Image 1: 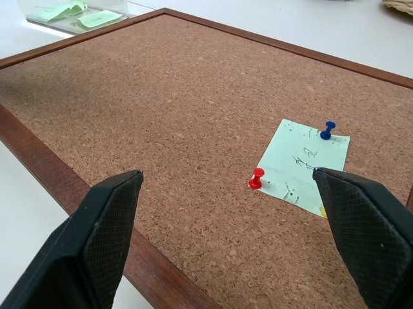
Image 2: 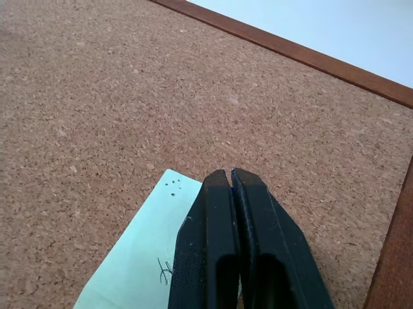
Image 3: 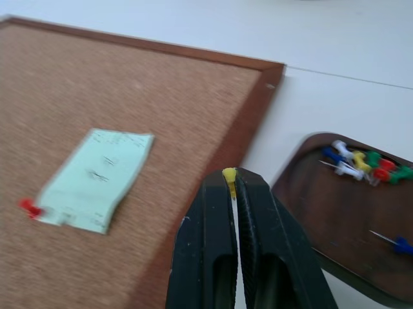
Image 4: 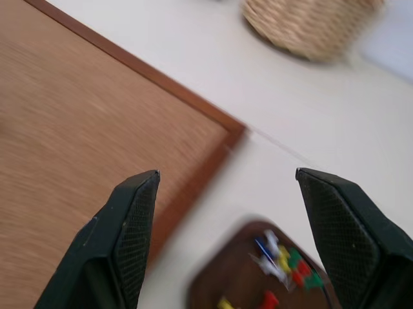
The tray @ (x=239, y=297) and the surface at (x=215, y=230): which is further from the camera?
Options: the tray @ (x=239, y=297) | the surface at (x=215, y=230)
the surface at (x=215, y=230)
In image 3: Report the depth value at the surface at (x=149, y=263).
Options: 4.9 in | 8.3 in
4.9 in
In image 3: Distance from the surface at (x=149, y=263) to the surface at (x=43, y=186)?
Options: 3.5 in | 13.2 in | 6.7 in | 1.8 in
3.5 in
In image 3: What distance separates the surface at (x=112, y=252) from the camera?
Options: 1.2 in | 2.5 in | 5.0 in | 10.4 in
5.0 in
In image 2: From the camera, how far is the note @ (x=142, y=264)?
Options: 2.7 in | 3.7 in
3.7 in
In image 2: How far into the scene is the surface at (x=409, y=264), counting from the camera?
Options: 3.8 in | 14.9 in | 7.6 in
3.8 in
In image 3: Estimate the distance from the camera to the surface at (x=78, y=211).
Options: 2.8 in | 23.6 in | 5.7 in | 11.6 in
5.7 in
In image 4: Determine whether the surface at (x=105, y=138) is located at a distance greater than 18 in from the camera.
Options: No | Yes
No
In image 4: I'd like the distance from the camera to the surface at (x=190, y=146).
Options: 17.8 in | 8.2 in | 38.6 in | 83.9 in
8.2 in
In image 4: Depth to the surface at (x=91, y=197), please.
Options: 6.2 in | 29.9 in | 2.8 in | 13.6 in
6.2 in
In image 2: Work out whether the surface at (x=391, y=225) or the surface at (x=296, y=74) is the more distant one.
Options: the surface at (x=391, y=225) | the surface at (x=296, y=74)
the surface at (x=296, y=74)
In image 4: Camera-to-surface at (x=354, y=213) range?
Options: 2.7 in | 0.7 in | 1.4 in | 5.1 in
2.7 in
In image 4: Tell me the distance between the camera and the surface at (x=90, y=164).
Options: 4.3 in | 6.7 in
6.7 in
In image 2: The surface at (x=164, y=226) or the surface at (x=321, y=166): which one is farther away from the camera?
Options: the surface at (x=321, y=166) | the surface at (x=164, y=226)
the surface at (x=321, y=166)
